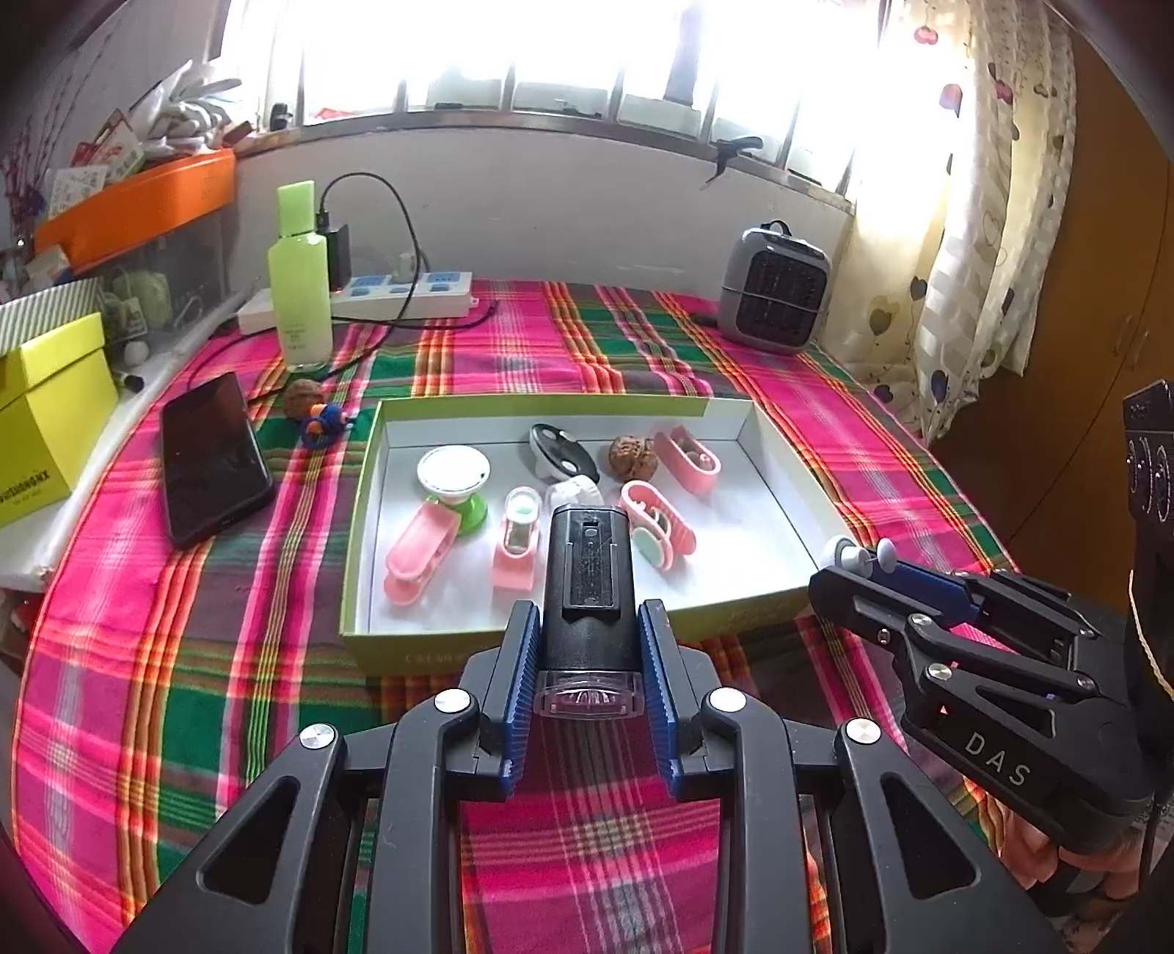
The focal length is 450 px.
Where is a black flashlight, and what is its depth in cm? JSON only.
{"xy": [588, 573], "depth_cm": 12.1}
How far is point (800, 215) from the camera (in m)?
0.56
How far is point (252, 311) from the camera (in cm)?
33.7
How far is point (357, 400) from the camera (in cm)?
28.3
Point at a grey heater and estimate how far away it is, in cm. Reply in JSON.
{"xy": [775, 290], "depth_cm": 40.7}
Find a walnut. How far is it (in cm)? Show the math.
Position in the image: (632, 457)
Edge pixels: (608, 460), (657, 457)
Apparent span = sqrt((657 - 608)^2 + (460 - 457)^2) = 49 px
True span ≈ 2.8 cm
Depth = focal length * true span / apparent span = 450 * 2.8 / 49 = 25.7 cm
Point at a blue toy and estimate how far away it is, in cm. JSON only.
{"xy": [323, 423], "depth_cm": 23.9}
